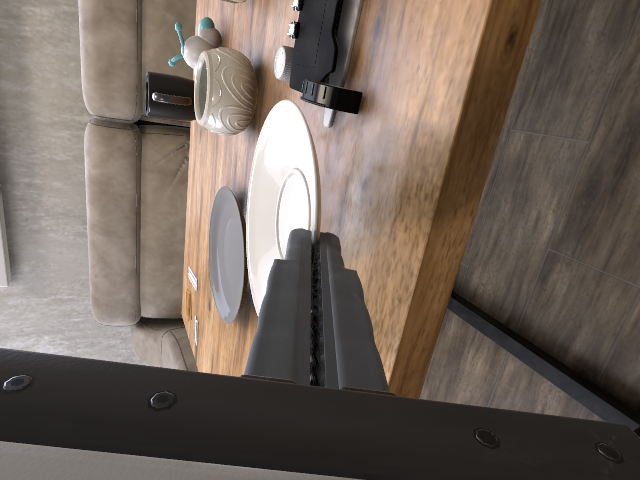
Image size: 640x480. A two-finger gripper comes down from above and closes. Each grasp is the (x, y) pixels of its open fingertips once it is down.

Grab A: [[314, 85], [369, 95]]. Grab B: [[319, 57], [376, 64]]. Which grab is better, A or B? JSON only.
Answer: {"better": "A", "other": "misses"}

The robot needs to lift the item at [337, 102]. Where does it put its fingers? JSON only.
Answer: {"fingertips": [[332, 122], [343, 70]]}

